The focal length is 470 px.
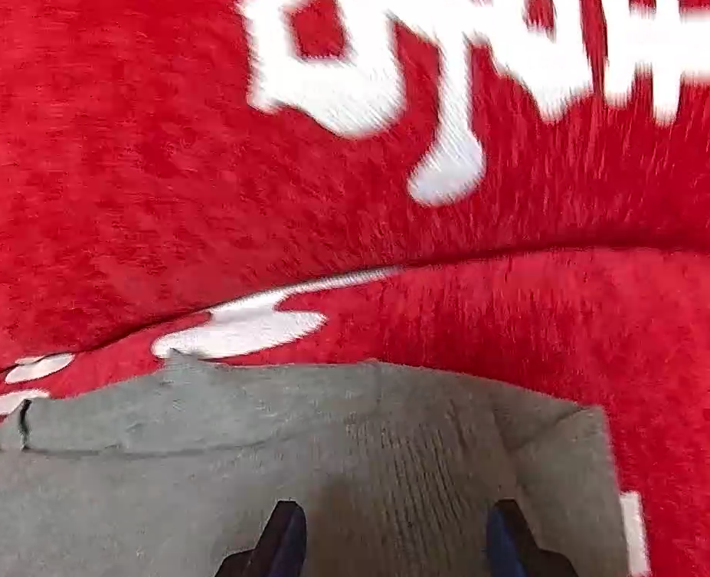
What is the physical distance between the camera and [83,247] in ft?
0.72

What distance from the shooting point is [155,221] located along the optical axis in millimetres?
212

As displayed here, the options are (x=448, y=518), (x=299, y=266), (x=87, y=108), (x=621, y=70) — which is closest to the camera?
(x=448, y=518)

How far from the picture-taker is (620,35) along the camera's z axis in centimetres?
14.8

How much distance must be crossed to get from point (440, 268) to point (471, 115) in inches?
3.54

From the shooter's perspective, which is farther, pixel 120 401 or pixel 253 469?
pixel 120 401

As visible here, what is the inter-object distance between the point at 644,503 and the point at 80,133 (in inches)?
10.63

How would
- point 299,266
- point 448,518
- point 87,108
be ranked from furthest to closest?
point 299,266 → point 87,108 → point 448,518

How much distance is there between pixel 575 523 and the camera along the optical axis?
11.3 cm

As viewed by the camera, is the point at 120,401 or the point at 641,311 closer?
the point at 641,311

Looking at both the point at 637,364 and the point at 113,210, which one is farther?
the point at 113,210

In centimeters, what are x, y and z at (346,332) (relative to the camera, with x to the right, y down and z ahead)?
(-0.4, 2.1, 22.2)

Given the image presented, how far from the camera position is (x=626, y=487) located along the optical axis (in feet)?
0.42

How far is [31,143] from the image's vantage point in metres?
0.18

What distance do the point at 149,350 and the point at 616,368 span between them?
24.4 centimetres

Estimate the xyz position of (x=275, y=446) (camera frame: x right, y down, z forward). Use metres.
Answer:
(-0.031, 0.059, 0.171)

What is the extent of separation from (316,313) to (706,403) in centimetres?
18.5

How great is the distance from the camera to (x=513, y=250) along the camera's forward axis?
23.3cm

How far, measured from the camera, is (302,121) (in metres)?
0.18

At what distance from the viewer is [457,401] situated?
0.16 m

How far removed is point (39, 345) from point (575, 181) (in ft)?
1.14

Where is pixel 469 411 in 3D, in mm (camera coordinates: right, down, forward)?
(39, 41, 152)

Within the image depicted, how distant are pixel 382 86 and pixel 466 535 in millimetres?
159
